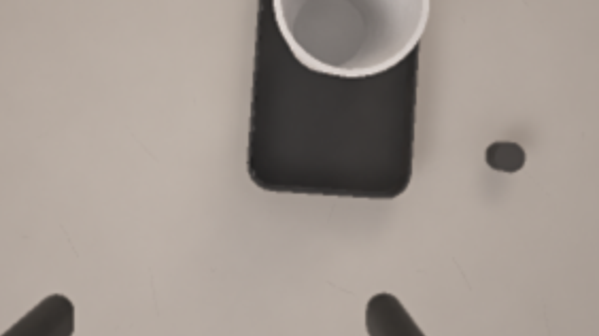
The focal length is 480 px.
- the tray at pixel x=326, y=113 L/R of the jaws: Right.
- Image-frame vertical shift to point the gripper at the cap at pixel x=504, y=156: Up.
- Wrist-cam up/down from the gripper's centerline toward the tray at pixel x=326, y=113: Up.
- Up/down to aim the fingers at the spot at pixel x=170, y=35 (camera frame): Up.
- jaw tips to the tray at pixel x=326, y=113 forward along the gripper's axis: 18 cm.
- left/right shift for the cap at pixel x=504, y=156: Right: 16 cm.
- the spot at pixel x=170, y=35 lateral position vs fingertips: Left: 5 cm.
